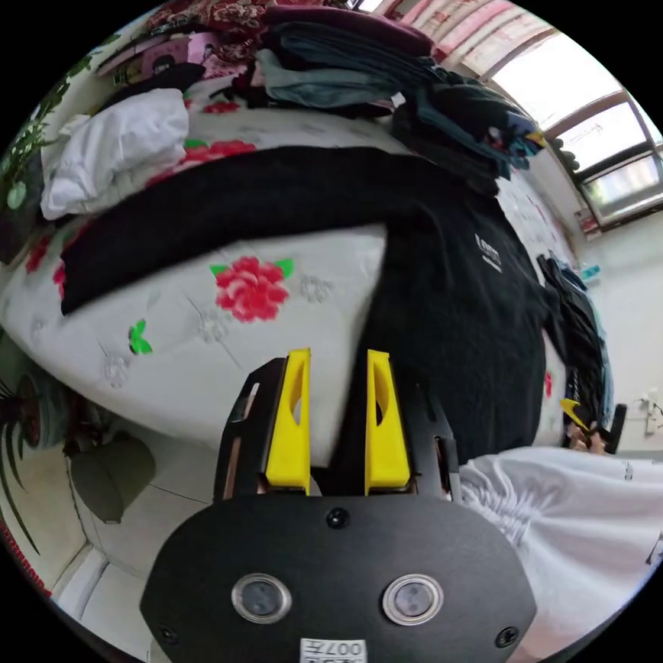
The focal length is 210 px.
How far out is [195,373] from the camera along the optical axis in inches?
7.87

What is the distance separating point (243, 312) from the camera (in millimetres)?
235

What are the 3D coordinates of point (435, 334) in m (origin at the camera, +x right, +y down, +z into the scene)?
(0.157, 0.002, 0.301)

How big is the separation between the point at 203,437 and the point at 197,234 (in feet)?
0.785

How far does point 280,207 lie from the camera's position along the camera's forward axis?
263 mm

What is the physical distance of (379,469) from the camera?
0.060 meters

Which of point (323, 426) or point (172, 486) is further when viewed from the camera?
point (172, 486)

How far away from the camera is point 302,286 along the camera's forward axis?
267 mm

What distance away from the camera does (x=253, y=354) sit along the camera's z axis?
225mm

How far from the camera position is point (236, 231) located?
0.248m

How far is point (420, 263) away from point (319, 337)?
20.2cm

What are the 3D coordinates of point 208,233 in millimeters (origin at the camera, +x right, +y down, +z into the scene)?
(-155, -125, 233)

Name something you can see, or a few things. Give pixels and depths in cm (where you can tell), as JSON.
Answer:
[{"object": "flowered bed", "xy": [203, 360], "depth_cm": 20.6}, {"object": "white garment", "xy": [118, 150]}, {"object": "black long sleeve", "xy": [455, 300], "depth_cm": 33.0}]

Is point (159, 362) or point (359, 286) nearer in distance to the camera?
point (159, 362)

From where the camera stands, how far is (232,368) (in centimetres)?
21.3

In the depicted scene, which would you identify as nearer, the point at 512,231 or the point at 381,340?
the point at 381,340

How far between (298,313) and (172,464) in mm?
1167

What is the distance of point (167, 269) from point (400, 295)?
1.034 feet
